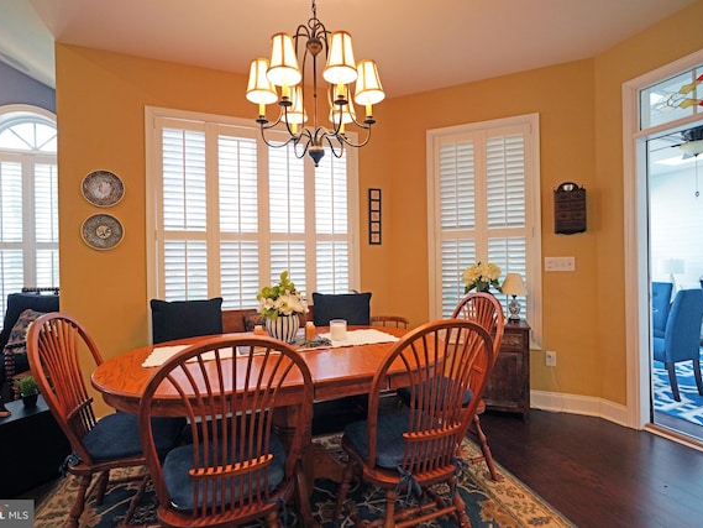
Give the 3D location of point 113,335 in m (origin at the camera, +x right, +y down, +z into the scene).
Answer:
(-1.82, 0.55, 2.93)

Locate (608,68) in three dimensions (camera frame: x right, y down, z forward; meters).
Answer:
(1.98, -1.50, 3.04)

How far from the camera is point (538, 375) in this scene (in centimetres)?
335

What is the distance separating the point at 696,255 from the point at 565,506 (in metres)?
6.25

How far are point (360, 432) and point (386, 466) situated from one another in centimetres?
23

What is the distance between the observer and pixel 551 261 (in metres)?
3.28

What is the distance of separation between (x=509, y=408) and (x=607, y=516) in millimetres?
1141

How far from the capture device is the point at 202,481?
125 cm

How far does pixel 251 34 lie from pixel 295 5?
0.46 metres

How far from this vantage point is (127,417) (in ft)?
6.10

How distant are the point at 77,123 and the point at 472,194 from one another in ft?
10.5

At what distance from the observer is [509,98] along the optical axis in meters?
3.39

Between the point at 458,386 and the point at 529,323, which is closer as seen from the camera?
the point at 458,386

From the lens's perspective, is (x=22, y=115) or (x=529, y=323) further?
(x=22, y=115)

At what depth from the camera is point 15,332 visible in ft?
10.6

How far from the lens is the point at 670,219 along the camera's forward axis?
6.61 meters

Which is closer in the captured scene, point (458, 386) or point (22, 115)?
point (458, 386)

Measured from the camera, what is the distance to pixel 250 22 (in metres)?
2.61

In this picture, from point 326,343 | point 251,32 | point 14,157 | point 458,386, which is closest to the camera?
point 458,386

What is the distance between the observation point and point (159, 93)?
3055 millimetres

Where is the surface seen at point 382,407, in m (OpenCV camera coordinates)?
(0.23, 1.08, 2.94)

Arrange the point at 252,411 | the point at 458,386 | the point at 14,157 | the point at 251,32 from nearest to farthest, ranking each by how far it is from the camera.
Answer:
the point at 252,411
the point at 458,386
the point at 251,32
the point at 14,157

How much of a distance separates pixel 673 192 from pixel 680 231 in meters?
0.67
